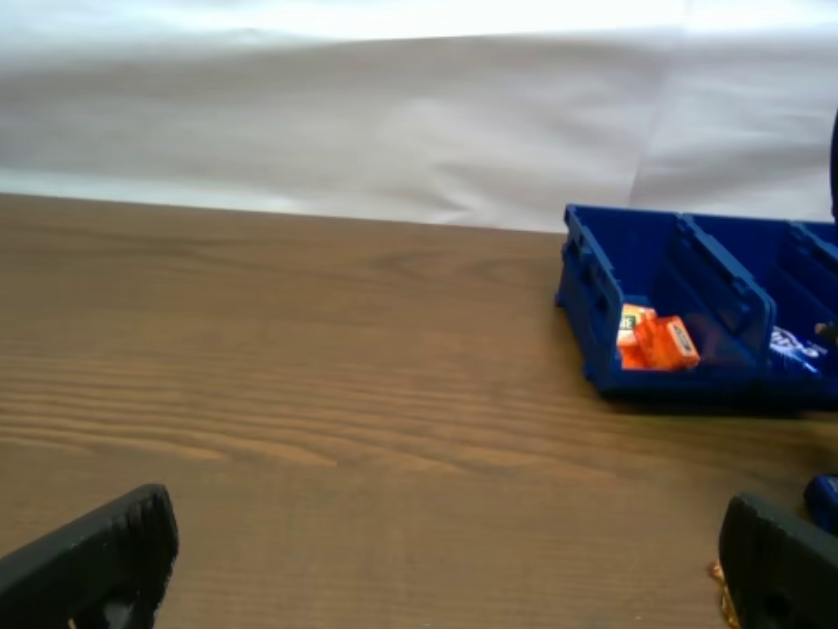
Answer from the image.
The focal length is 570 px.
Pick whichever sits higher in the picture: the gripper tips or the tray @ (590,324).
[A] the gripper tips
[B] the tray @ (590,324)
B
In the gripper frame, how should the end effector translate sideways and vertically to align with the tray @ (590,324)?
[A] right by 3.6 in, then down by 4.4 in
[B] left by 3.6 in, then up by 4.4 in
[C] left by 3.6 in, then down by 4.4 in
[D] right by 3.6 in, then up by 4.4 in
A
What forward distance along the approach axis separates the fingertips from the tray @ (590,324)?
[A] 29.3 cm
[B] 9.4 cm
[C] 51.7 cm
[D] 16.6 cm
A
